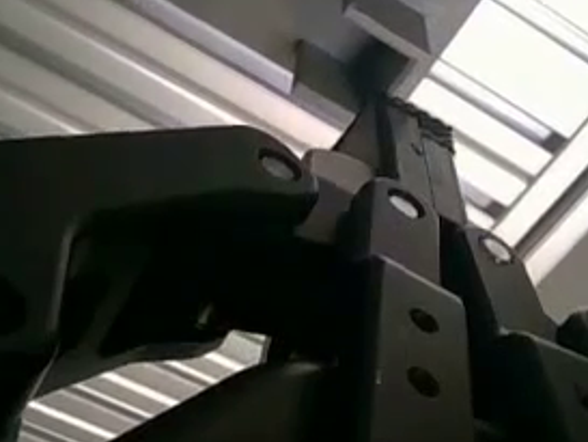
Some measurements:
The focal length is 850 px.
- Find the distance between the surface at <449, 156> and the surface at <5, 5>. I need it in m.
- roughly 0.232 m
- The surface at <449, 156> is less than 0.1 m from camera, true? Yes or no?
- no
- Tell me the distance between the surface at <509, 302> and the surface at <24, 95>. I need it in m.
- roughly 0.281 m
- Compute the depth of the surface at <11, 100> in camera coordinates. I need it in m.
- roughly 0.349 m
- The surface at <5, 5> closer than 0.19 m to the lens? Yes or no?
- no
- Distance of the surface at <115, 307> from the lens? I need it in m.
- roughly 0.100 m
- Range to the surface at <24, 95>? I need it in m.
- roughly 0.350 m
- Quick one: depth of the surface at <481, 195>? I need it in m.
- roughly 0.362 m
